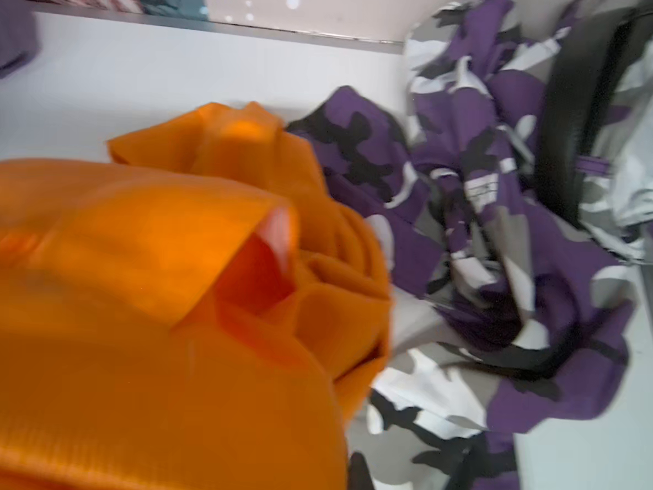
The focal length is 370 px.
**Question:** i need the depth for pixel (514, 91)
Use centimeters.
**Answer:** roughly 35.0 centimeters

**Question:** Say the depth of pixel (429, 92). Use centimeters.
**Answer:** roughly 36.0 centimeters

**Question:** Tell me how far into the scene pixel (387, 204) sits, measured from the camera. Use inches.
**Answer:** roughly 15.4 inches

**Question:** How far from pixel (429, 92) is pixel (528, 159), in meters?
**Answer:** roughly 0.109 meters

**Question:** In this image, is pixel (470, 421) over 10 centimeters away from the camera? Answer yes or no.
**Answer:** yes

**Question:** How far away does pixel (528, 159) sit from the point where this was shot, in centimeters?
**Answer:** roughly 32.6 centimeters

